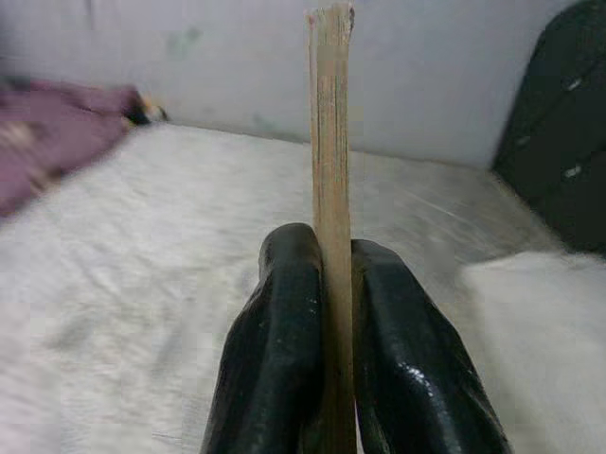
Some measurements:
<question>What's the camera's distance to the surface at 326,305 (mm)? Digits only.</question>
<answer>83</answer>
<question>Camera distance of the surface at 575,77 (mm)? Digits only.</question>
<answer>969</answer>
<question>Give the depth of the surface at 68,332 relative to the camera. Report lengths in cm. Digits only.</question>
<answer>54.8</answer>
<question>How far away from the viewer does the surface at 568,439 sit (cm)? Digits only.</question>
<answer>43.9</answer>
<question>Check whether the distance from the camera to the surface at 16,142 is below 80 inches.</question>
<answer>Yes.</answer>
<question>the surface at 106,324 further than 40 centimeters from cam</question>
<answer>Yes.</answer>
